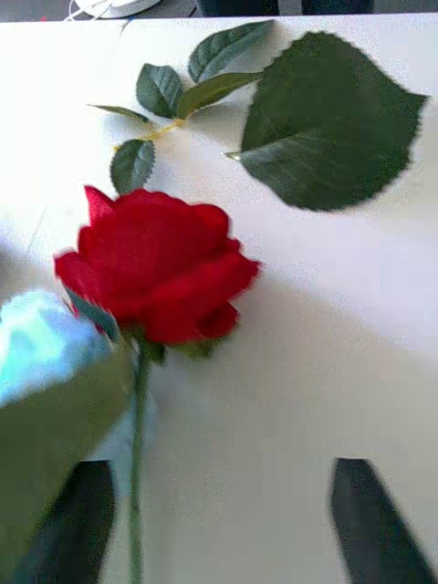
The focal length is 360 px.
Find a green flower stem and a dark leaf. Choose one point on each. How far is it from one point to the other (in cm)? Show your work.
Green flower stem: at (134, 517), depth ~ 17.1 cm
Dark leaf: at (131, 165), depth ~ 22.0 cm
Gap across the image ~ 18.7 cm
Depth gap = 22.0 - 17.1 = 4.9 cm
Distance = sqrt(gap across the image**2 + depth gap**2) = sqrt(18.7**2 + 4.9**2) = 19.3 cm
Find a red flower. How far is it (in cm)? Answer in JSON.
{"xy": [172, 270], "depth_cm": 13.7}
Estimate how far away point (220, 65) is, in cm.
22.9
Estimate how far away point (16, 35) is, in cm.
30.8
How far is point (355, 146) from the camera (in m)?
0.189
